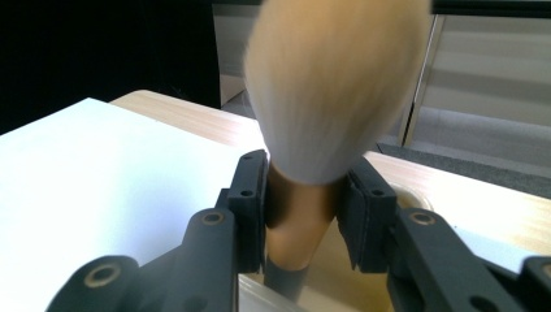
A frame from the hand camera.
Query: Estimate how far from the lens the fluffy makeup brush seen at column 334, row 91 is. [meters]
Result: 0.061
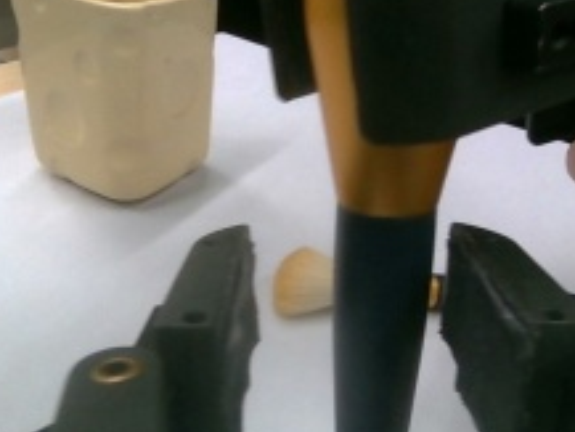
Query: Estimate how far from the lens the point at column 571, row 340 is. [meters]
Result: 0.070
